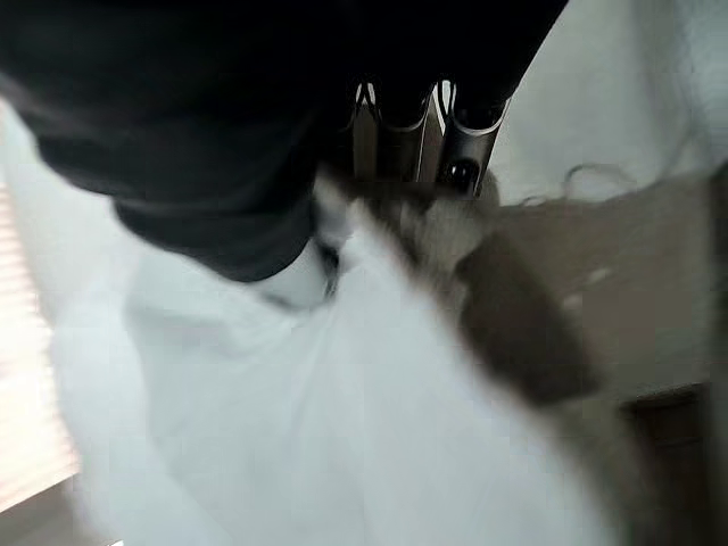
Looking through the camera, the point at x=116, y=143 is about 63 millimeters away.
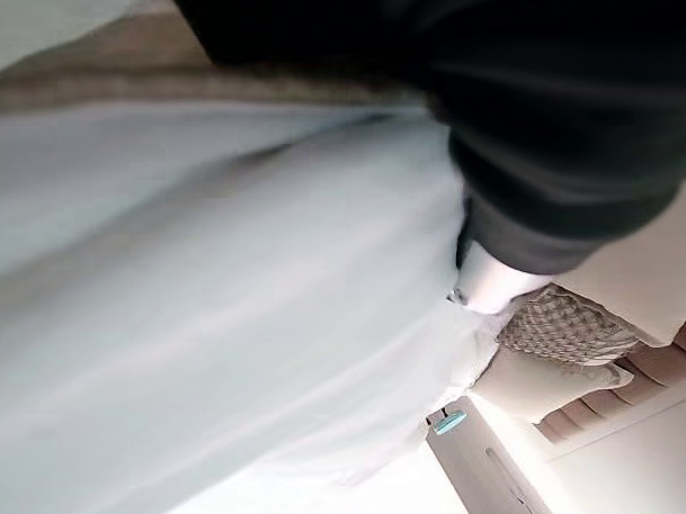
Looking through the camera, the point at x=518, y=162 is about 89 millimeters away.
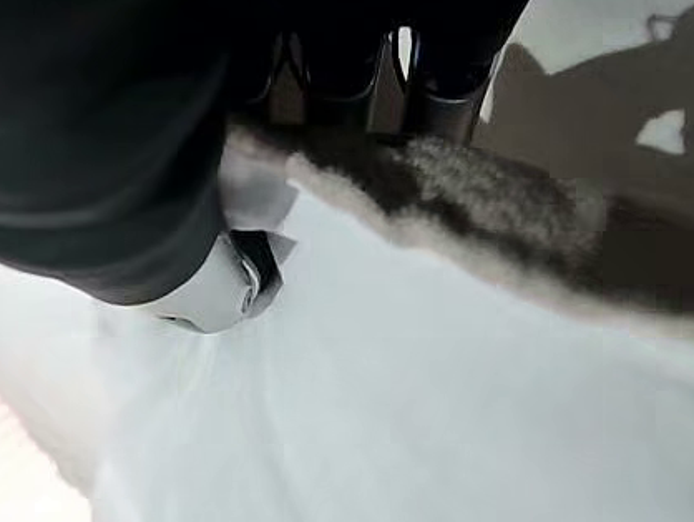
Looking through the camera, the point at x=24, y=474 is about 1073 millimeters away.
